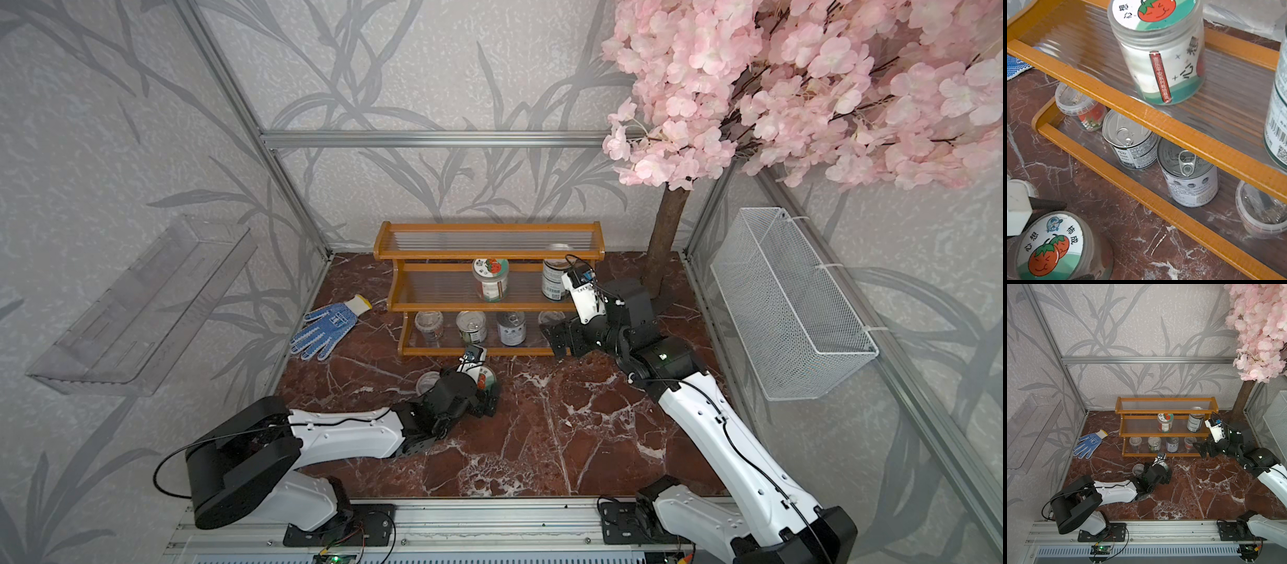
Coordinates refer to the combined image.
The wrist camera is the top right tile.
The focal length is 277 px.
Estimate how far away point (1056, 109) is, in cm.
48.7
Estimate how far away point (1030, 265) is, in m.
0.30
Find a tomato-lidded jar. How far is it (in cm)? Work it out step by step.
Pixel: (1158, 44)
Endpoints: (1118, 45), (1204, 33)
Size in the image = √((1204 − 1118)² + (45 − 33)²) = 87 px
Actual size ≈ 7.7 cm
Depth = focal length × actual size / size in the image = 277 × 7.7 / 87 = 24.5 cm
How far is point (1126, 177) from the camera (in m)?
0.41
